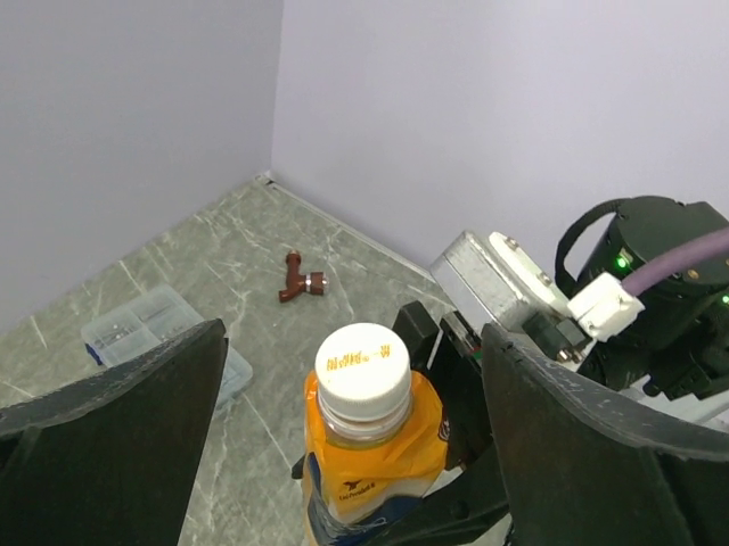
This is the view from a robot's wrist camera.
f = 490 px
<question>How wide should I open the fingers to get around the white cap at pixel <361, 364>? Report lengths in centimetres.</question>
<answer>About 2.8 centimetres across.</answer>
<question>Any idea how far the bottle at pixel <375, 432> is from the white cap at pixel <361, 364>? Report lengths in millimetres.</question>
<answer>Around 25 millimetres, point to point.</answer>
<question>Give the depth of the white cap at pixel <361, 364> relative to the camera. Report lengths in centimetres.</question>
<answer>Its depth is about 15.1 centimetres.</answer>
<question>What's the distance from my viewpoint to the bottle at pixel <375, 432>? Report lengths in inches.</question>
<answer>6.2 inches, roughly.</answer>
